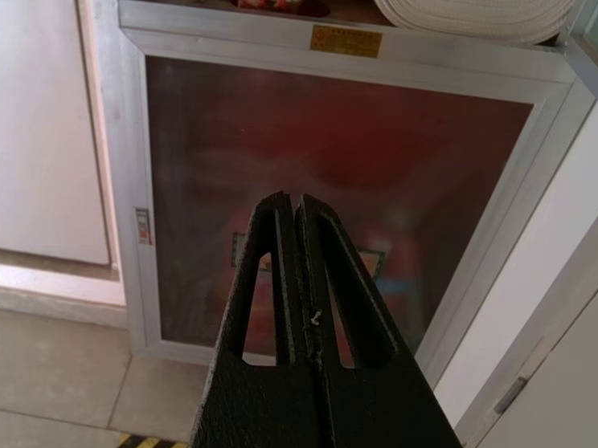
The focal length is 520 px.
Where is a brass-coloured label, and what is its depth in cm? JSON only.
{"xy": [342, 41], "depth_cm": 70.0}
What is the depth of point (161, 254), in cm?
101.5
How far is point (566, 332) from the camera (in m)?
0.74
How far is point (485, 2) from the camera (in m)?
0.68
